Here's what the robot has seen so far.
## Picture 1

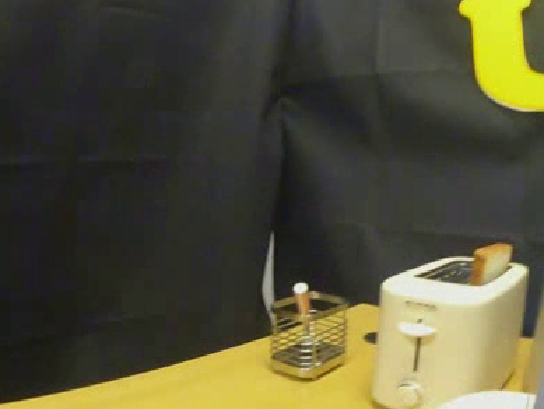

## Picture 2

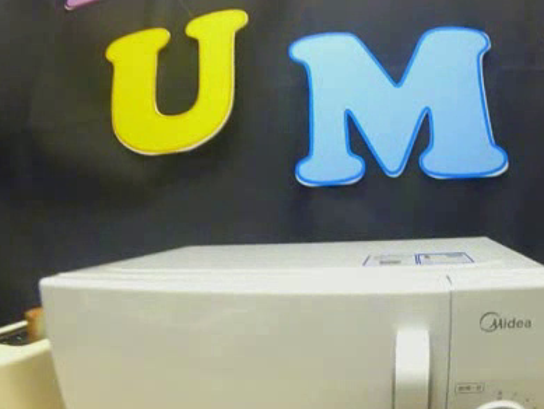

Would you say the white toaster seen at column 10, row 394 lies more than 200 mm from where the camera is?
yes

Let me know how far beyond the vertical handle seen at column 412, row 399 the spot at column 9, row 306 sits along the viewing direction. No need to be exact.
around 659 mm

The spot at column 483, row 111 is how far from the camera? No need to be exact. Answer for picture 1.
around 802 mm

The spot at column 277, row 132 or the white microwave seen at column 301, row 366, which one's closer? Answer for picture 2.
the white microwave seen at column 301, row 366

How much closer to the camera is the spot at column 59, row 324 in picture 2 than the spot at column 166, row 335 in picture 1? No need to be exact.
607 mm

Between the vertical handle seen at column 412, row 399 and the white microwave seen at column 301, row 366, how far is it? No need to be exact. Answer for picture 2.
around 74 mm

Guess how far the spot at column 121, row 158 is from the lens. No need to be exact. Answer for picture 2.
around 850 mm

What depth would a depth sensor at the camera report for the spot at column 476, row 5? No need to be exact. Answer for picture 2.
around 698 mm

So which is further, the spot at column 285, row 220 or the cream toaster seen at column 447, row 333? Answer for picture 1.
the spot at column 285, row 220

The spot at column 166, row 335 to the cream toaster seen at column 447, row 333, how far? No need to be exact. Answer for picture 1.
around 700 mm

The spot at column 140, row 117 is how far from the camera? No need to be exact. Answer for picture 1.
around 888 mm

